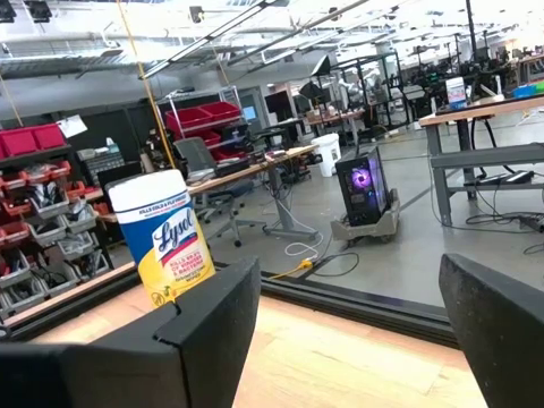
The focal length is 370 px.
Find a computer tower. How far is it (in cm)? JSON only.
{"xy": [360, 175], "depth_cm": 250.9}
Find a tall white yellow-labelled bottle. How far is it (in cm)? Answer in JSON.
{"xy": [151, 202], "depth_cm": 50.3}
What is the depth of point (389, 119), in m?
4.815
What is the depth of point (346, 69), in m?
4.746
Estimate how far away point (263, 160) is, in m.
2.802
